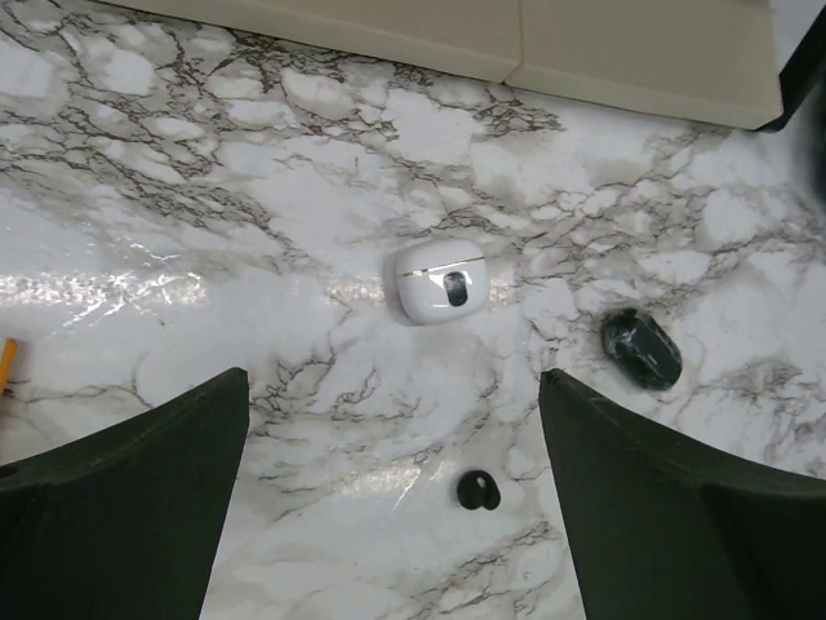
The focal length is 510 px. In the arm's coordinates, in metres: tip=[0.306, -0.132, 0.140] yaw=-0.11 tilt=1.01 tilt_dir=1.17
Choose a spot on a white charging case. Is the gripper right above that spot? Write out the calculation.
White charging case: at (443, 280)
Spot straight below the gripper: (305, 368)
Error right in the image ≈ 0.068 m
Error up in the image ≈ 0.047 m
Image right, in the arm's axes = (cos(yaw), sin(yaw)) = (cos(-0.11), sin(-0.11)) = (0.994, -0.110)
Image up, in the arm's axes = (-sin(yaw), cos(yaw)) = (0.110, 0.994)
Move = error right × image right + error up × image up = 0.068 × (0.994, -0.110) + 0.047 × (0.110, 0.994) = (0.073, 0.039) m
New position = tip + move = (0.306, -0.132) + (0.073, 0.039) = (0.379, -0.093) m
Distance to move = √(0.073² + 0.039²) = 0.083 m
Lined up (within 0.02 m)? 0.083 ≥ 0.02, so no
